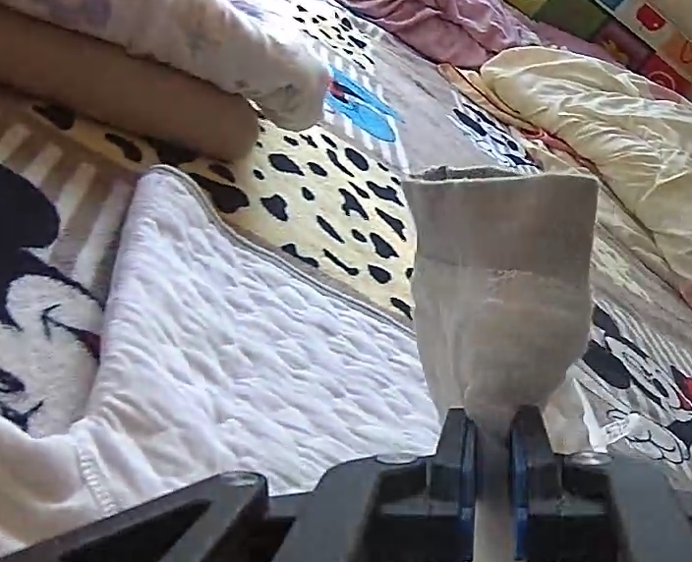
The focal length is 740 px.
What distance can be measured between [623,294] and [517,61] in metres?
0.614

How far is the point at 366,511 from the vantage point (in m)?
0.087

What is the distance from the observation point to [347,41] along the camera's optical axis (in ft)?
3.439

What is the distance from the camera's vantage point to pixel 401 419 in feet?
1.190

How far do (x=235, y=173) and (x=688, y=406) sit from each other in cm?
48.7

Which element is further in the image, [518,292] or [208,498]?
[518,292]

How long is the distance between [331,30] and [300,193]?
0.592 meters

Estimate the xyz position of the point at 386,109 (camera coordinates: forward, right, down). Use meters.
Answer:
(0.861, 0.046, -0.205)

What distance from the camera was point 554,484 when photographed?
3.92 inches

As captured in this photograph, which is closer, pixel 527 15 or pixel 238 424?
pixel 238 424

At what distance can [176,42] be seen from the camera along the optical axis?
430 mm

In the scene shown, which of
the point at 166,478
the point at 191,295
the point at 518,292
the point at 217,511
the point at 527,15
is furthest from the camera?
the point at 527,15

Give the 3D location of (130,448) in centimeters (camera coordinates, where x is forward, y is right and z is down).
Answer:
(24.8, -7.8, 5.9)

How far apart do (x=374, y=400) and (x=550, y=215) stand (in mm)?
248

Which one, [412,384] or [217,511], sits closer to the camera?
[217,511]

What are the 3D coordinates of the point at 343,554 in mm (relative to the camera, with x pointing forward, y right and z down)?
(77, -1, 30)

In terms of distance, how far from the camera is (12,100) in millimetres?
400

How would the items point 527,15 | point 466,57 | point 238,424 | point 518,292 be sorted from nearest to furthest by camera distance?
point 518,292 < point 238,424 < point 466,57 < point 527,15

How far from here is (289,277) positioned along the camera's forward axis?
1.333 feet

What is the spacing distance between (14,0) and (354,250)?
0.924 ft

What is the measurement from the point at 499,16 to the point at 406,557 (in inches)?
58.72

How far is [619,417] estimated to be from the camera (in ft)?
1.814

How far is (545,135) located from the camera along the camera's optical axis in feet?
4.006
